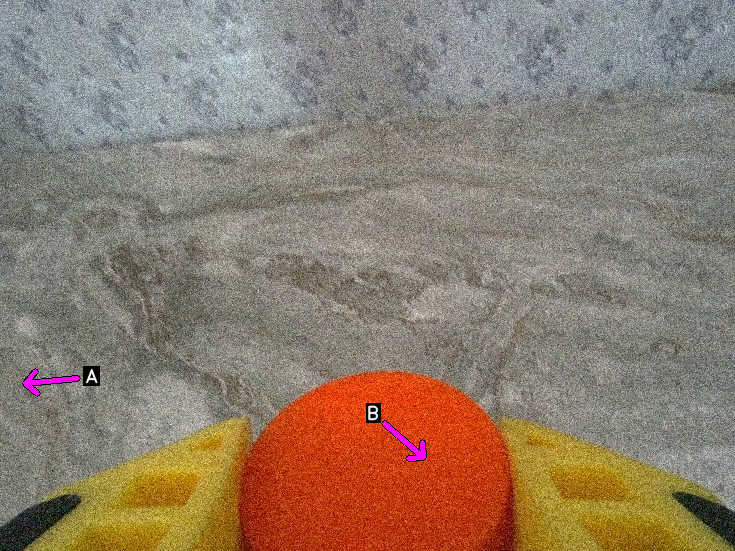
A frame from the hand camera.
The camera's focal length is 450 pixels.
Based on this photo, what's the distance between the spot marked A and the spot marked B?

33.4 centimeters.

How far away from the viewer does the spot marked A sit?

30.3 centimeters.

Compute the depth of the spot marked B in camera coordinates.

8.0 centimeters.

